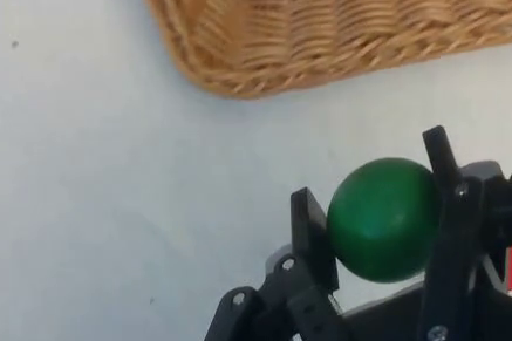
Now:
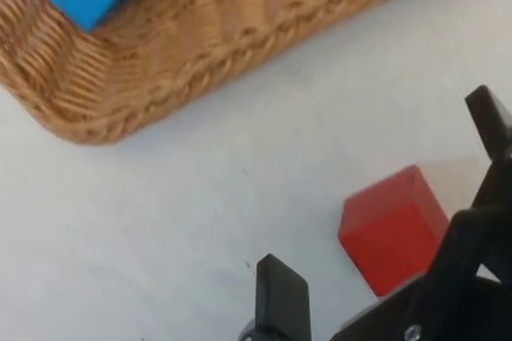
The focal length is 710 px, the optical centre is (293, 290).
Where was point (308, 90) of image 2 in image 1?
[427, 89]
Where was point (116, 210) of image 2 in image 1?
[175, 160]
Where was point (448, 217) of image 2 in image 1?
hidden
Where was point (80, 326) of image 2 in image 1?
[82, 272]
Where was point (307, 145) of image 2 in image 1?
[403, 142]
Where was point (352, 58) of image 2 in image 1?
[481, 69]
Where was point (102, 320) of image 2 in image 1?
[111, 270]
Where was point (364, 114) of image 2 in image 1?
[471, 125]
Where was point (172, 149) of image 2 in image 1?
[263, 112]
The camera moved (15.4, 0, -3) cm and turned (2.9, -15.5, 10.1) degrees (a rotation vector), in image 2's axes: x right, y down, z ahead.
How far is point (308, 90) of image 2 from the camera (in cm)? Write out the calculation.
Same point in image 1: (427, 89)
Lens distortion: small
Without the rotation = (427, 89) rotated by (-2.9, 15.5, -10.1) degrees = (599, 72)
Disparity in x = 599 - 308 = 291 px
Pixels from centre = 599 - 293 = 306 px
Depth = (focal length * move right - pixels from centre * move ahead) / disparity = (710 * 15.4 - 306 * (-3)) / 291 = (10934 - (-918)) / 291 = 11852 / 291 = 40.7 cm
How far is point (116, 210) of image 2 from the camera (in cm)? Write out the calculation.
Same point in image 1: (175, 160)
Lens distortion: small
Without the rotation = (175, 160) rotated by (-2.9, 15.5, -10.1) degrees = (350, 204)
Disparity in x = 350 - 116 = 234 px
Pixels from centre = 350 - 293 = 57 px
Depth = (focal length * move right - pixels from centre * move ahead) / disparity = (710 * 15.4 - 57 * (-3)) / 234 = (10934 - (-171)) / 234 = 11105 / 234 = 47.5 cm
